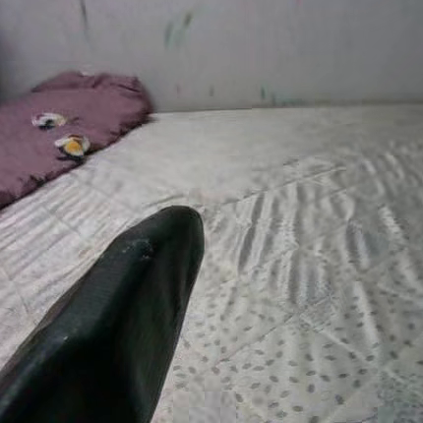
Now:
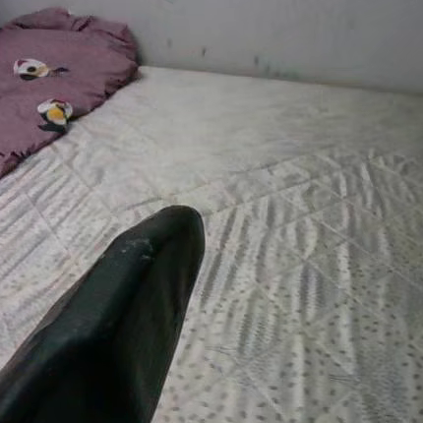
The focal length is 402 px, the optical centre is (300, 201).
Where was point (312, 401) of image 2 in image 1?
[387, 337]
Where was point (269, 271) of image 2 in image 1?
[309, 236]
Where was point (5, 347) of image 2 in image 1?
[23, 325]
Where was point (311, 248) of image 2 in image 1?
[350, 214]
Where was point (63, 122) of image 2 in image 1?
[80, 154]
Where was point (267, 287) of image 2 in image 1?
[309, 248]
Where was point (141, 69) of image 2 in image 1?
[152, 115]
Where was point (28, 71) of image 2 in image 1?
[46, 123]
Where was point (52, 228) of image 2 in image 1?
[73, 228]
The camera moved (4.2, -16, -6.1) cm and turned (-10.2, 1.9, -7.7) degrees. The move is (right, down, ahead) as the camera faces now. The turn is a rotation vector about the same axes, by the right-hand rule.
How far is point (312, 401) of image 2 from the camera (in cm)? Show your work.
In image 1: (387, 337)
Lens distortion: small
Corrected for the turn = (387, 337) rotated by (10.2, -1.9, 7.7) degrees = (356, 270)
Disparity in y = 270 - 401 = -131 px
Pixels from centre = 270 - 201 = 69 px
Depth = (focal length * move down - pixels from centre * move ahead) / disparity = (402 * (-16) - 69 * (-6.1)) / (-131) = (-6432 - (-420.9)) / (-131) = -6011.1 / (-131) = 45.9 cm
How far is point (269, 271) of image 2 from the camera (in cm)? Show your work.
In image 1: (309, 236)
Lens distortion: small
Corrected for the turn = (309, 236) rotated by (10.2, -1.9, 7.7) degrees = (296, 164)
Disparity in y = 164 - 271 = -107 px
Pixels from centre = 164 - 201 = -37 px
Depth = (focal length * move down - pixels from centre * move ahead) / disparity = (402 * (-16) - (-37) * (-6.1)) / (-107) = (-6432 - 225.7) / (-107) = -6657.7 / (-107) = 62.2 cm
